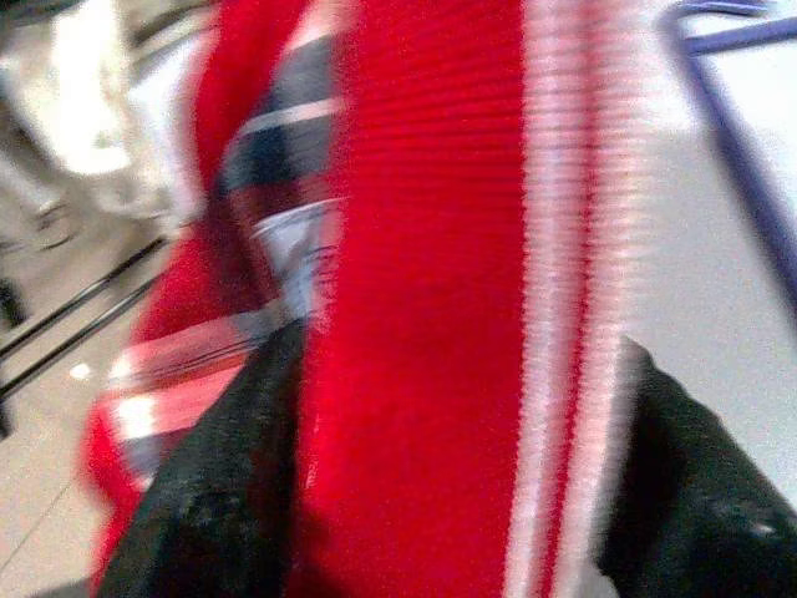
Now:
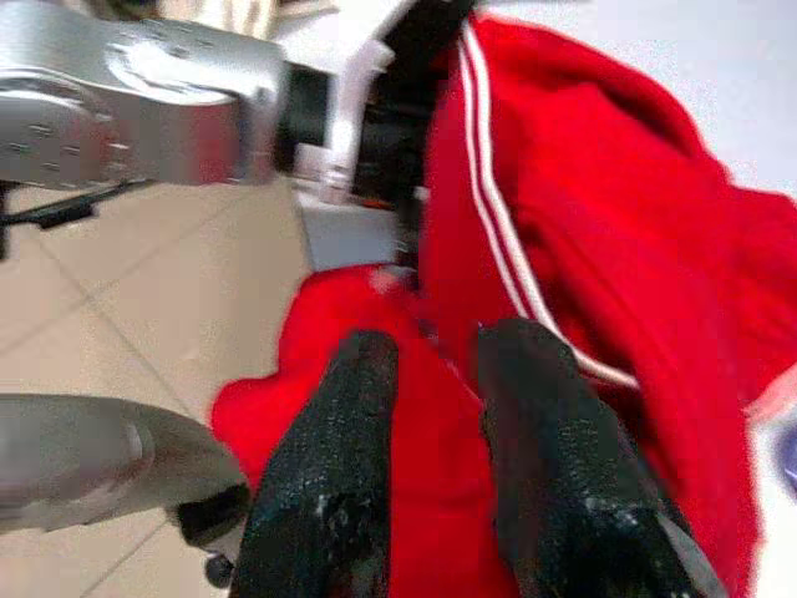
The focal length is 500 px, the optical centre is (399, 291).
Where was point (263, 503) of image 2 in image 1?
on the gripper
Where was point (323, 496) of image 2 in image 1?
on the gripper
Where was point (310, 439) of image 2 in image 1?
on the gripper
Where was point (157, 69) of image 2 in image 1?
out of view
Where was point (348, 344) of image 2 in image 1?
on the gripper
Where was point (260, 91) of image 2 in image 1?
out of view
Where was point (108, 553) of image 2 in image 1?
out of view
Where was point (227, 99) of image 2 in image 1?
out of view
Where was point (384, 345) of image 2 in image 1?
on the gripper
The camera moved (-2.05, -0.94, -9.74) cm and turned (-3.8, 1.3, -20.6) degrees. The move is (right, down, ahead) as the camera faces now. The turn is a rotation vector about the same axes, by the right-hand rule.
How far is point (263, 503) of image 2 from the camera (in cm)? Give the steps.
Same point in image 1: it moves with the camera, so can't triangulate
Estimated depth ≈ 6.1 cm
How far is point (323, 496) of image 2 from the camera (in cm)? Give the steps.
Same point in image 1: it moves with the camera, so can't triangulate
Estimated depth ≈ 5.7 cm
